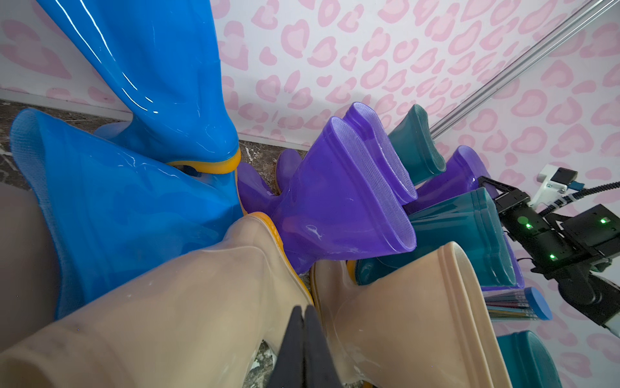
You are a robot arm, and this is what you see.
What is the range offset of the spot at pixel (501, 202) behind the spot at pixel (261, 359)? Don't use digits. ten centimetres
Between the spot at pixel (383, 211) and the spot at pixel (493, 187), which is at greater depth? the spot at pixel (493, 187)
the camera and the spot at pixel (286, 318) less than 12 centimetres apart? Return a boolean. false
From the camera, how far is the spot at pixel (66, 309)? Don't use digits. thirteen centimetres
